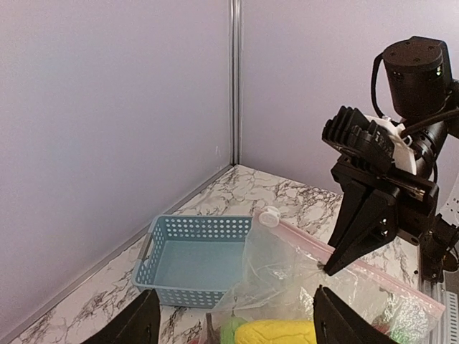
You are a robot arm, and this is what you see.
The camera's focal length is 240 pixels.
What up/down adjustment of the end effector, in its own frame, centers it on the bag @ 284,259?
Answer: 0.053 metres down.
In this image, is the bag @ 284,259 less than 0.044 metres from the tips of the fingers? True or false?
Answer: False.
